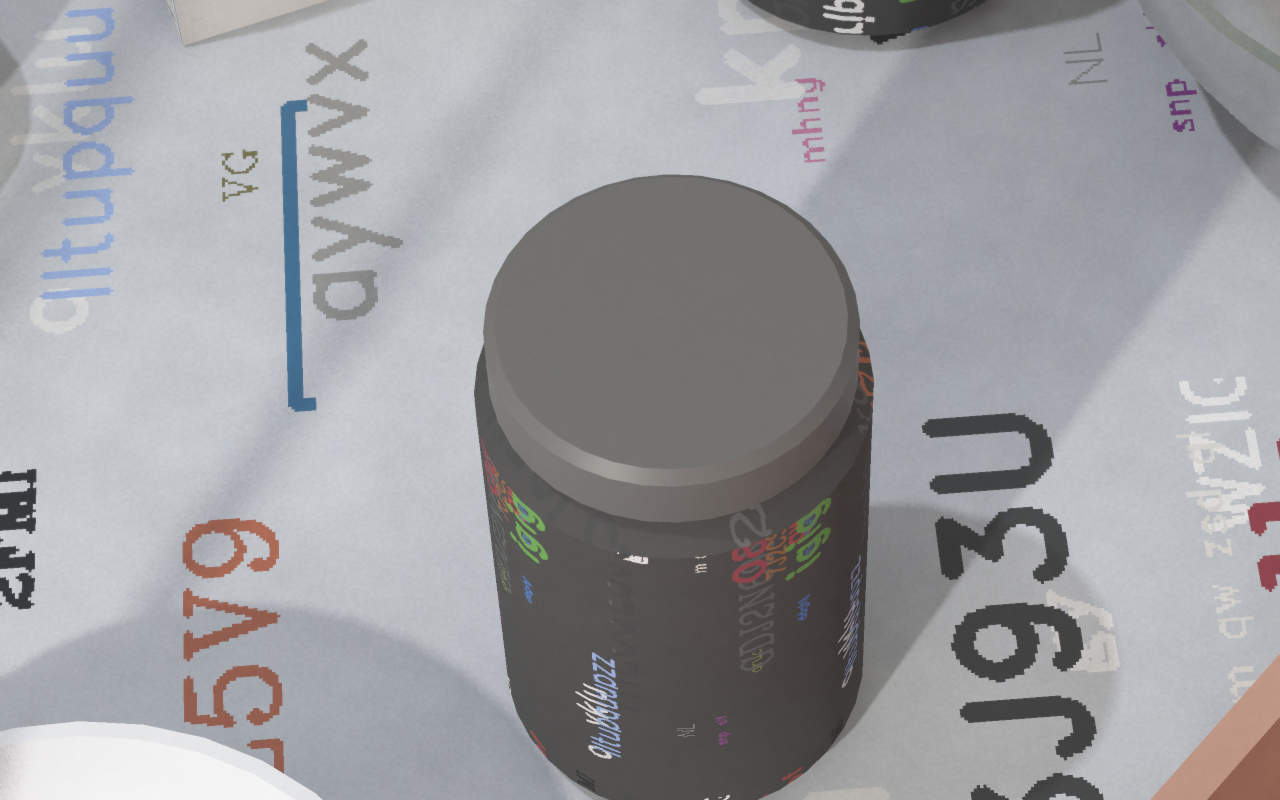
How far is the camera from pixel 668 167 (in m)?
0.785

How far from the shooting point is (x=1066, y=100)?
2.596 feet

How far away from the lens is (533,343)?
62.1cm

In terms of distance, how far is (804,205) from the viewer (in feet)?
2.555

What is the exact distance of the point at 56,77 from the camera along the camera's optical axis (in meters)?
0.803

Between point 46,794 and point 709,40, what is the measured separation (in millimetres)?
222

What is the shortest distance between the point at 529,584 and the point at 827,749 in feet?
0.268

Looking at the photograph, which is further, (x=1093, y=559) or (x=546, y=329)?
(x=1093, y=559)

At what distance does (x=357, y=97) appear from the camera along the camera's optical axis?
0.797 metres

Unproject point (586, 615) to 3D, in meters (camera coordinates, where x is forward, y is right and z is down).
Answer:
(0.644, -0.009, 0.036)

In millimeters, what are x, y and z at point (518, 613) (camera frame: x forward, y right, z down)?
(667, -21, 37)

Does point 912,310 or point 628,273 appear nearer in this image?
point 628,273

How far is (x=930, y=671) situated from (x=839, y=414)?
0.371 ft

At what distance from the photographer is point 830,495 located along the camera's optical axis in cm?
62.7

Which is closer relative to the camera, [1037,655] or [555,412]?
[555,412]

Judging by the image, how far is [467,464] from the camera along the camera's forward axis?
2.452ft

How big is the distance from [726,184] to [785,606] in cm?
7.2

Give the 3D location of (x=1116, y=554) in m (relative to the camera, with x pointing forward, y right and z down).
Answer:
(0.732, 0.091, 0.030)

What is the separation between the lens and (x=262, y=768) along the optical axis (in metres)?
0.680

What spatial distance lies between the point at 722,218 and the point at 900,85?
6.71 inches

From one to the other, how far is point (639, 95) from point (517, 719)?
0.148 metres
